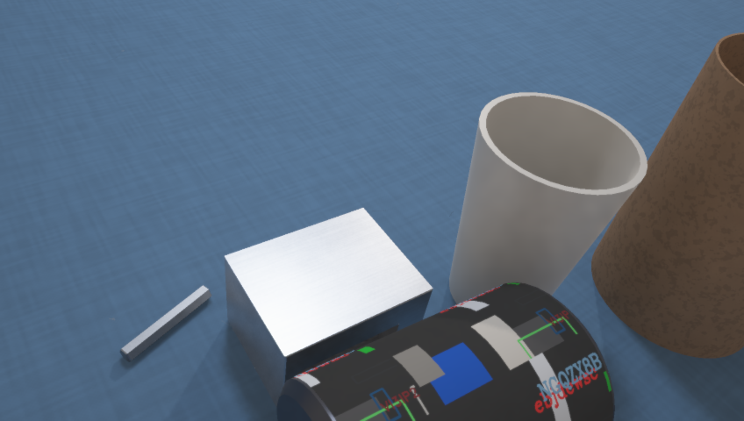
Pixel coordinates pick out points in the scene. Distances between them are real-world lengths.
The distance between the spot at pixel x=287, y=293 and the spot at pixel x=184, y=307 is 7 centimetres.
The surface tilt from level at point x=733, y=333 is 90 deg.
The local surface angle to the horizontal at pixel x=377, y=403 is 3 deg.
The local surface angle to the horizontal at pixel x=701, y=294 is 90 deg.
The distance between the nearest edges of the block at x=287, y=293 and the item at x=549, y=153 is 3 centimetres.
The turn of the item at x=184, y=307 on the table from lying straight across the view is 55 deg.
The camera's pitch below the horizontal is 42 deg.
